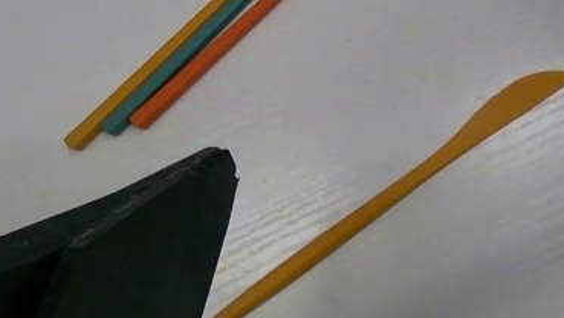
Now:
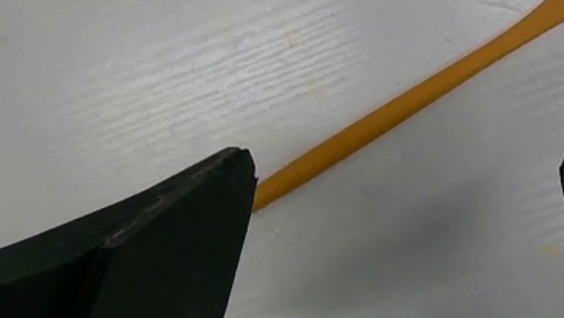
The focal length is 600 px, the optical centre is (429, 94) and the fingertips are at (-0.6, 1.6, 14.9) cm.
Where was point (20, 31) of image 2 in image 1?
[56, 187]
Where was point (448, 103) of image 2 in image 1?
[394, 215]
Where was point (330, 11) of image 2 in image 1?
[294, 152]
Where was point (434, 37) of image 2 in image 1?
[378, 164]
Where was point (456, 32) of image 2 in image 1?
[395, 159]
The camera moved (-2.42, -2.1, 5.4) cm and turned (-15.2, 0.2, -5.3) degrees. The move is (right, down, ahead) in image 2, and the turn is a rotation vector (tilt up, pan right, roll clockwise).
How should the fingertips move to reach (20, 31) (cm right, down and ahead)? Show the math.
Same point in image 1: (56, 187)
Lens distortion: small
Without the rotation = (56, 187) rotated by (15.2, -0.2, 5.3) degrees = (53, -8)
Parallax in y = -8 - 31 = -39 px
Pixels from centre = -8 - 94 = -102 px
Depth = (focal length × move down - pixels from centre × move ahead) / parallax = (600 × (-2.1) - (-102) × 5.4) / (-39) = (-1260 - (-550.8)) / (-39) = -709.2 / (-39) = 18.2 cm
Right of the camera ≈ -12.6 cm
Down from the camera ≈ -1.9 cm
Offset = (right, down, depth) - fingertips = (-12.6, -1.9, 18.2) - (-0.6, 1.6, 14.9) = (-12.0, -3.5, 3.3) cm
Between the fingers? no
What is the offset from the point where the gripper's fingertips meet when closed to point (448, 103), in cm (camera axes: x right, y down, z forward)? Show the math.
Same point in image 1: (394, 215)
Lens distortion: small
Without the rotation = (394, 215) rotated by (15.2, -0.2, 5.3) degrees = (389, 51)
Parallax in x = 389 - 448 = -59 px
Pixels from centre = 389 - 429 = -40 px
Depth = (focal length × move right - pixels from centre × move ahead) / parallax = (600 × (-2.42) - (-40) × 5.4) / (-59) = (-1452 - (-216)) / (-59) = -1236 / (-59) = 20.9 cm
Right of the camera = (x - centre x) × depth / focal length = (448 - 429) × 20.9 / 600 = 0.7 cm
Down from the camera = (y - centre y) × depth / focal length = (103 - 94) × 20.9 / 600 = 0.3 cm
Offset = (right, down, depth) - fingertips = (0.7, 0.3, 20.9) - (-0.6, 1.6, 14.9) = (1.3, -1.3, 6.0) cm
Between the fingers? no
